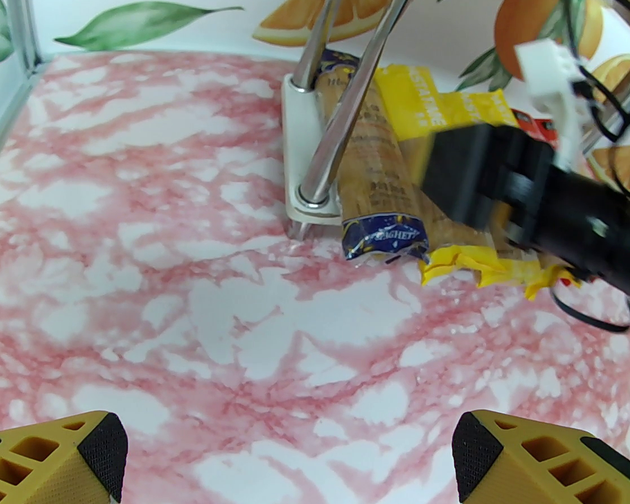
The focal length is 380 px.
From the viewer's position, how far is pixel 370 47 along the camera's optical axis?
187mm

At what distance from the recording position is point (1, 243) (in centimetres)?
28.6

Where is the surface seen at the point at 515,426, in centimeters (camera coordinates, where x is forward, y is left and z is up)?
(7.8, -5.2, -4.4)

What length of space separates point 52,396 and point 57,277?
0.371ft

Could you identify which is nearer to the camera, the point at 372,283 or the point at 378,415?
the point at 378,415

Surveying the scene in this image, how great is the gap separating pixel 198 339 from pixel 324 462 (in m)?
0.153

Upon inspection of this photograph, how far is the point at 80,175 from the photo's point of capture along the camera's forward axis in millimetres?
348

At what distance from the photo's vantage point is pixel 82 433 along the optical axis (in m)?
0.070

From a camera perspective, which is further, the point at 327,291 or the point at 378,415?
the point at 327,291

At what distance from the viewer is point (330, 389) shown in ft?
1.054

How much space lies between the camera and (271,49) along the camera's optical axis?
20.95 inches

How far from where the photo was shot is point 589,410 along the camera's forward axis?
38.7cm

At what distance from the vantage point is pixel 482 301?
0.414 m

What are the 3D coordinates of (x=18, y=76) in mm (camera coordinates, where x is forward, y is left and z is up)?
(415, 477, 291)

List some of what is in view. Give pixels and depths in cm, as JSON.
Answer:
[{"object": "chrome leg", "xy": [343, 122], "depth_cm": 24.2}]

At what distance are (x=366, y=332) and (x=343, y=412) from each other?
81 mm

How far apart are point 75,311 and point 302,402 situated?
0.217m

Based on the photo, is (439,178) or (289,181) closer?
(439,178)
